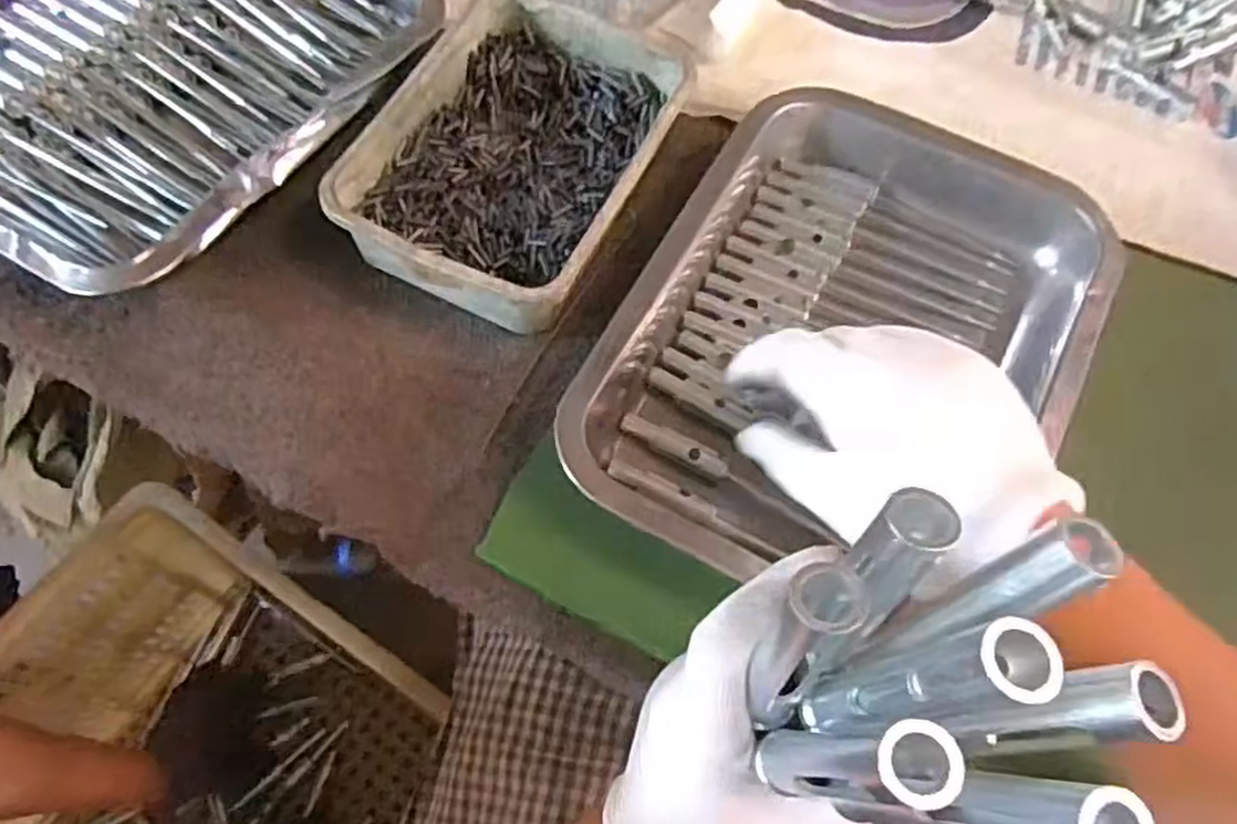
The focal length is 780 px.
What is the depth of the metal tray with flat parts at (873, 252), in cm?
36.2
